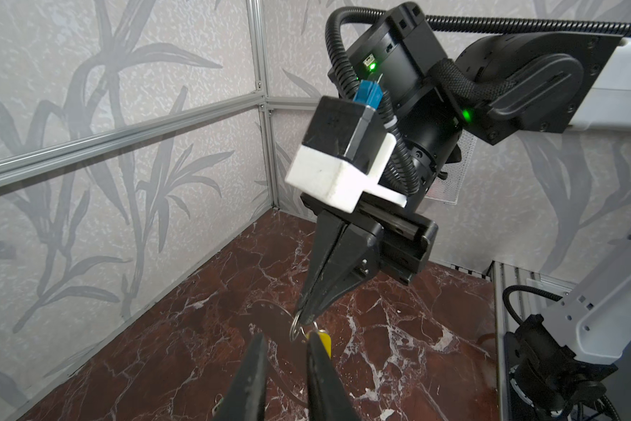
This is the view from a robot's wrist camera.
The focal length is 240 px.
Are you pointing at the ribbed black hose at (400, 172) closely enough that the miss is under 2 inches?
No

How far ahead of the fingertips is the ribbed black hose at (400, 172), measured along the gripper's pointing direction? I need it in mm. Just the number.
104

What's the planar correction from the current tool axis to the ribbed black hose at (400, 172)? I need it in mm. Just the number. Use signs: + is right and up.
[84, 31]

